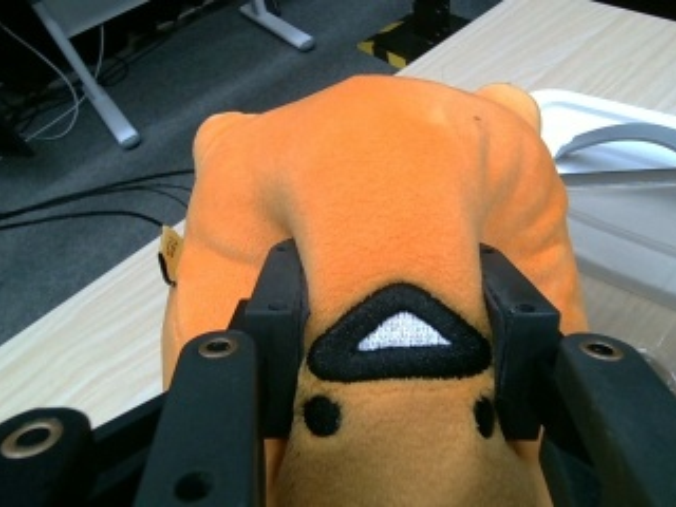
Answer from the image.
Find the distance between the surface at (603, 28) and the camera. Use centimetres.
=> 47.6cm or so.
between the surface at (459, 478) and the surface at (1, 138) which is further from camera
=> Probably the surface at (1, 138).
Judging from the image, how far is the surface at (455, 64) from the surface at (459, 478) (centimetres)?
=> Approximately 48.1cm.
